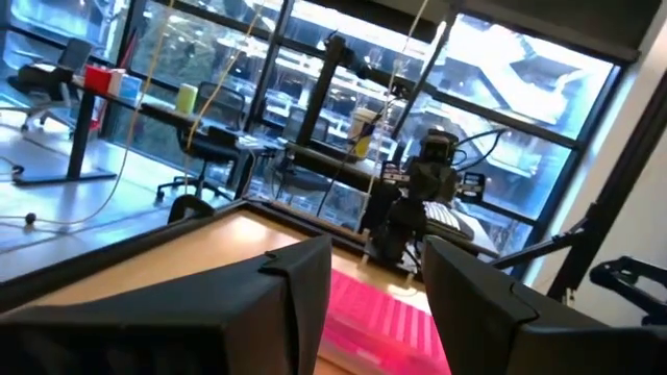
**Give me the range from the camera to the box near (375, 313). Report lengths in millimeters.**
417

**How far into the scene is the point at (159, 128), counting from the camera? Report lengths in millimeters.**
3113

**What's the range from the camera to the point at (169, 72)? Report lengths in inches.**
121.6

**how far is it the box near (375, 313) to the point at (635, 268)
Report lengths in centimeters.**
57.3

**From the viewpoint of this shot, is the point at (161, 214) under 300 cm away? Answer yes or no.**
yes

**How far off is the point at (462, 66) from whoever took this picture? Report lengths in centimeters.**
282.7

